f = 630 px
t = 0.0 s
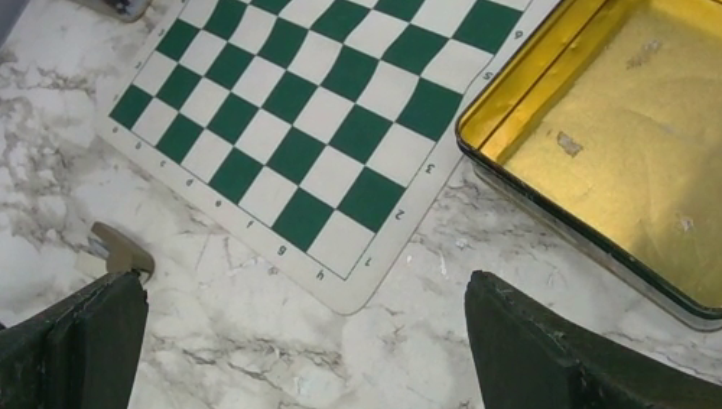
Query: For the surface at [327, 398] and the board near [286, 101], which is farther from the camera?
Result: Probably the board near [286, 101].
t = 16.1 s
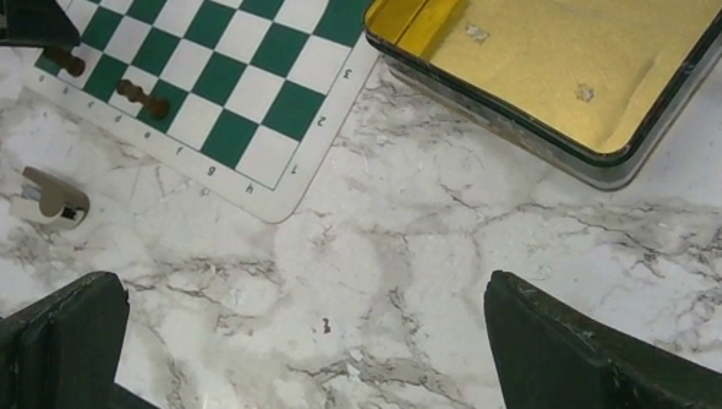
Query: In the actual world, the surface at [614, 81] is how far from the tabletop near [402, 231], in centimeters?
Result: Best guess: 14.6 centimeters.
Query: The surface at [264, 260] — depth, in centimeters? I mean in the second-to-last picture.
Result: The surface at [264, 260] sits about 45.0 centimeters away.
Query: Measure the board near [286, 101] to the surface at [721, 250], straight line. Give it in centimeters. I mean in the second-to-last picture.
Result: My estimate is 30.8 centimeters.
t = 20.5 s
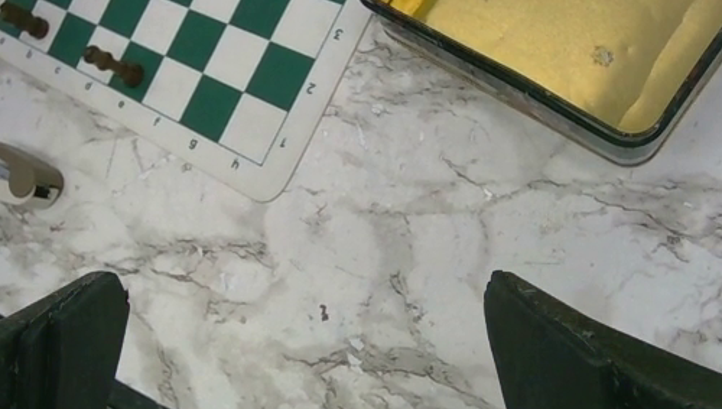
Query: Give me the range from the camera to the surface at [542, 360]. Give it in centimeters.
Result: The camera is 11.2 centimeters from the surface at [542, 360].
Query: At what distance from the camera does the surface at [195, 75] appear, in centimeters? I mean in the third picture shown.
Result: The depth is 41.8 centimeters.
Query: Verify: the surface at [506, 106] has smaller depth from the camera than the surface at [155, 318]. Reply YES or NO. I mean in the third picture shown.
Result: YES.
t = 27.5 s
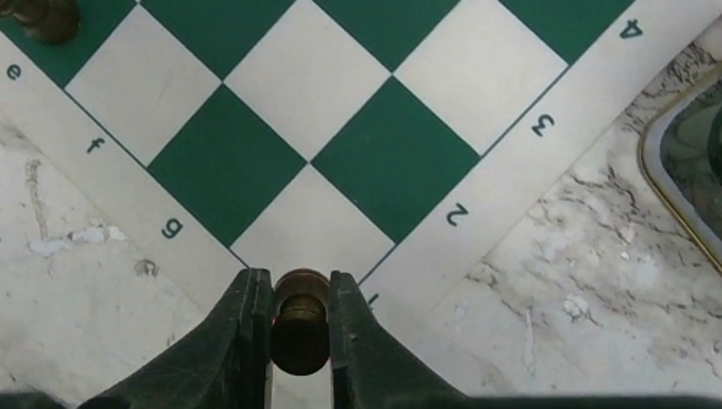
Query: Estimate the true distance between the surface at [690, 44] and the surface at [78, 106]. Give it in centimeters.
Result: About 18.8 centimeters.
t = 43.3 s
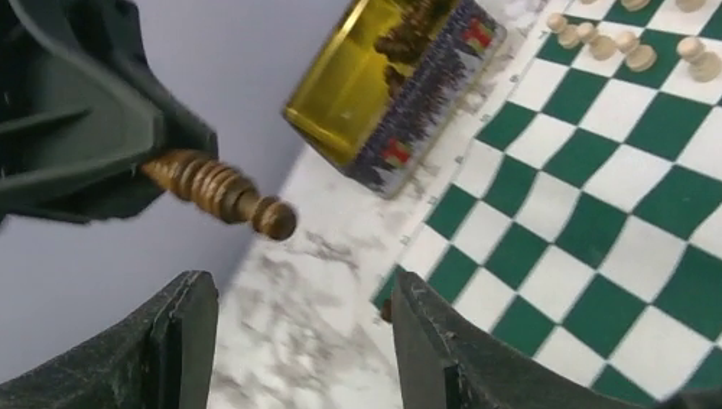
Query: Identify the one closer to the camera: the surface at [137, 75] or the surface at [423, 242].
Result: The surface at [137, 75], by the look of it.
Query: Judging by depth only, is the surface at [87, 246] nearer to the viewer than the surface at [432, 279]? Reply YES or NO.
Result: NO.
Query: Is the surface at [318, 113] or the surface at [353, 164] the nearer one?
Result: The surface at [353, 164], it seems.
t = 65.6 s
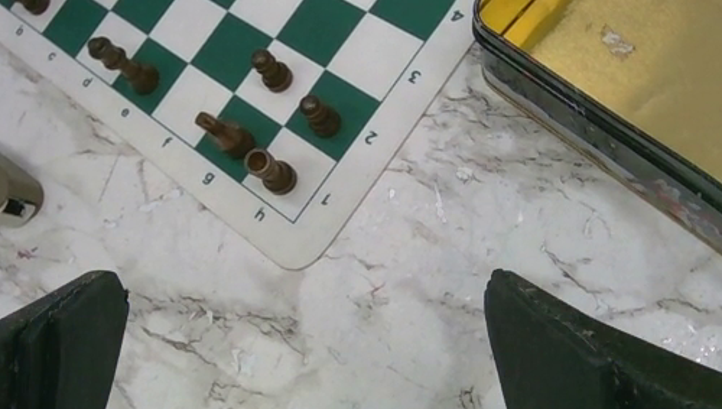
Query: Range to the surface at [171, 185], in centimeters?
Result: Close to 33.7 centimeters.
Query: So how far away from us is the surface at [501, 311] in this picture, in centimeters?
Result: The surface at [501, 311] sits about 13.9 centimeters away.
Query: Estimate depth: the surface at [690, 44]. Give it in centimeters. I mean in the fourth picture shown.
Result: 18.9 centimeters, roughly.
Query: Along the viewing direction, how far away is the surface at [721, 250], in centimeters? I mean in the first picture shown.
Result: About 33.9 centimeters from the camera.
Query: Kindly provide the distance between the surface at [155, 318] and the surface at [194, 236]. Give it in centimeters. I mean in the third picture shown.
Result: ~5.9 centimeters
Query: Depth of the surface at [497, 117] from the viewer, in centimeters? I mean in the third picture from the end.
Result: 19.1 centimeters.
